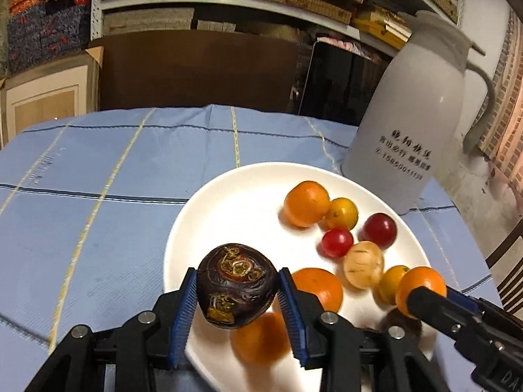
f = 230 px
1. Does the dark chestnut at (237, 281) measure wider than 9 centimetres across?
No
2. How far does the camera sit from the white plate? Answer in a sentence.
The depth is 22.2 centimetres.
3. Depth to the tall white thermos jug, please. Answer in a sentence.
It's about 20.5 centimetres away.
